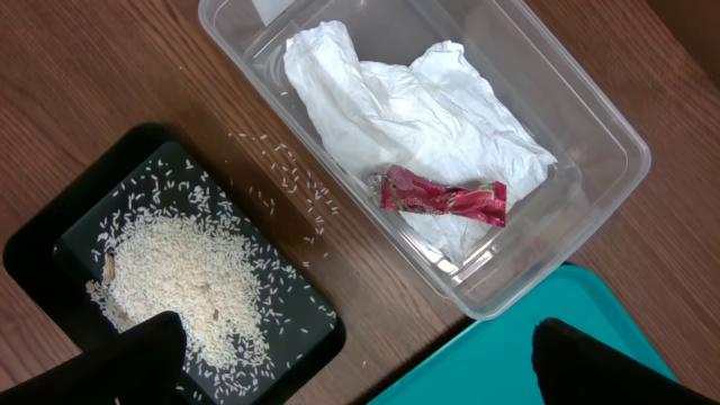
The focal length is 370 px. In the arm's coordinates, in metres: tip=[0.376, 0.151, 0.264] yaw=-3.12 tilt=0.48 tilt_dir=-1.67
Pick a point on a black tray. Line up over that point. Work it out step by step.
Black tray: pixel (51, 264)
Where the gripper would land: (343, 242)
Offset right in the image ≈ -0.284 m
Offset up in the image ≈ -0.022 m
Image right, in the arm's axes = (cos(yaw), sin(yaw)) = (cos(-3.12), sin(-3.12)) = (-1.000, -0.022)
Image up, in the arm's axes = (-sin(yaw), cos(yaw)) = (0.022, -1.000)
Move = offset right × image right + offset up × image up = -0.284 × (-1.000, -0.022) + (-0.022) × (0.022, -1.000) = (0.284, 0.028) m
Goal = tip + move = (0.376, 0.151) + (0.284, 0.028) = (0.660, 0.179) m
Distance to move = √(0.284² + 0.028²) = 0.285 m
Lined up to begin with (within 0.02 m)? 0.285 ≥ 0.02, so no
